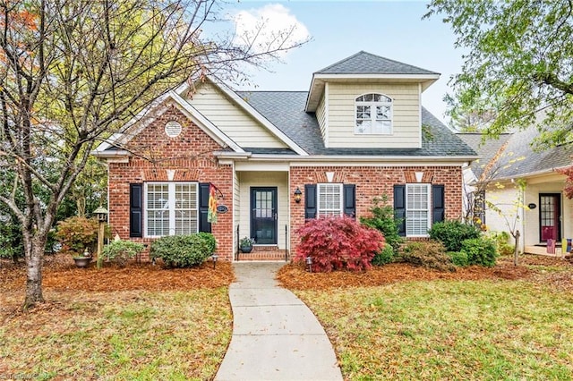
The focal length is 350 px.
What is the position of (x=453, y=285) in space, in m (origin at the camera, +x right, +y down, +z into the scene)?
(3.45, 1.97, 7.27)

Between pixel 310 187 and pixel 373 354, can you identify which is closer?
pixel 373 354

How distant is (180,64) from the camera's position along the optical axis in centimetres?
516

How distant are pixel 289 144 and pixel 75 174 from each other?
19.9 feet

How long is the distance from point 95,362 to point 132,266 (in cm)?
575

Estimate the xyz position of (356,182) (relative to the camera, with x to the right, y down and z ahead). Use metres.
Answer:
(2.11, -0.25, 10.53)

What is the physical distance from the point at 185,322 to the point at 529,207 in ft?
43.7

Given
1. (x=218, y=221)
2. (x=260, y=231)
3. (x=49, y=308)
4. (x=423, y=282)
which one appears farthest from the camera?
(x=260, y=231)

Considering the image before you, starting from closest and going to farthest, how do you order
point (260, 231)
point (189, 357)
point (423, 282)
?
point (189, 357) → point (423, 282) → point (260, 231)

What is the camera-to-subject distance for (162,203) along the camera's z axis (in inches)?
393

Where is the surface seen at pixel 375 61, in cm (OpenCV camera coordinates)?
(287, -417, 1134)

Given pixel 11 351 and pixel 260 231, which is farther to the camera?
pixel 260 231

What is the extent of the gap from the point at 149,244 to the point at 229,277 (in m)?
3.22

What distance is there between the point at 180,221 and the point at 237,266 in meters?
2.16

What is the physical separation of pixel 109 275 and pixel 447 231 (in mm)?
8864

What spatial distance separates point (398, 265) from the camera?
9.42 meters

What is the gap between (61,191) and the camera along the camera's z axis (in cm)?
552

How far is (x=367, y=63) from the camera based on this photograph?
440 inches

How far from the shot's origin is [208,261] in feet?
31.7

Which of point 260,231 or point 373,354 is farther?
point 260,231

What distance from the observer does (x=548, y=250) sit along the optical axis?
478 inches

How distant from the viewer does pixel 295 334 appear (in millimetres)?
4590

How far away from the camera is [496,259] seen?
1054 cm
